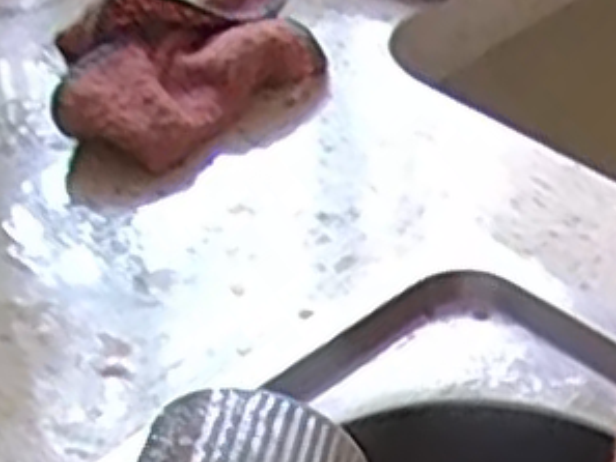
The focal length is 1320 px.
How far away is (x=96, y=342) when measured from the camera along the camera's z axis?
473mm

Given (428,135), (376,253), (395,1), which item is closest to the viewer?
(376,253)

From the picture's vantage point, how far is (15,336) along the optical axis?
48.2 cm

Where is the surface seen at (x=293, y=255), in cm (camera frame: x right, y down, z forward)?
(-0.6, 1.0, 50.9)

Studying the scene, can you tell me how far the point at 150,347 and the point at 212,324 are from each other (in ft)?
0.079

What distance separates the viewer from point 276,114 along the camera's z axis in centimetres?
58.9

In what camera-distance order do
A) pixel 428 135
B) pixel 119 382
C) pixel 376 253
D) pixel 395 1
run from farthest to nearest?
pixel 395 1
pixel 428 135
pixel 376 253
pixel 119 382

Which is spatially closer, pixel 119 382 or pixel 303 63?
pixel 119 382

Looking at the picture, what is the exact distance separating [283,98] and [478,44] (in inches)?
5.93

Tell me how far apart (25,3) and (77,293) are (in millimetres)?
243

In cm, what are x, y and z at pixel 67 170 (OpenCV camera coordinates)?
(-10.4, -2.6, 56.6)

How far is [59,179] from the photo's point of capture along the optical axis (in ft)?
1.861

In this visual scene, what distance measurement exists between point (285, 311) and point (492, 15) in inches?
10.88

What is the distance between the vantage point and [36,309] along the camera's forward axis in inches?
19.48

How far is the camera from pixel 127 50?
22.88 inches

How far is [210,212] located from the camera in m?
0.535

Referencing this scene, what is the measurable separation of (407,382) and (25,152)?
22.0 cm

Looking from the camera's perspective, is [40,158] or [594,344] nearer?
[594,344]

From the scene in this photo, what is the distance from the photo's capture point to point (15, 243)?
52.1 cm

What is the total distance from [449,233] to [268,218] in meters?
0.072

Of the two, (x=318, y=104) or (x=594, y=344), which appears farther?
(x=318, y=104)

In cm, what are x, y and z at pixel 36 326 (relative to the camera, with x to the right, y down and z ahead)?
(-10.0, 3.5, 48.5)

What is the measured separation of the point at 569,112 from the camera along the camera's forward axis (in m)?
0.764
